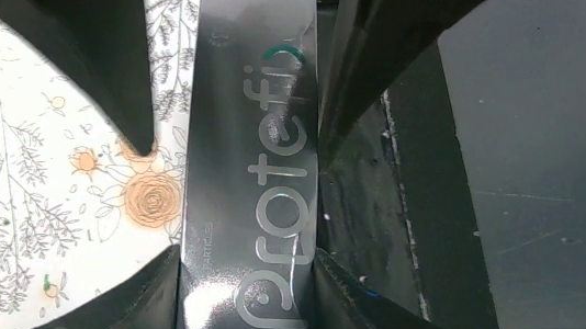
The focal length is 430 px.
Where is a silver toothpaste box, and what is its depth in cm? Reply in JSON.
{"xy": [249, 231], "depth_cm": 13.1}
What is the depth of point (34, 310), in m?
0.276
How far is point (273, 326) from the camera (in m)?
0.125
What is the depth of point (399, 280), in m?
0.309
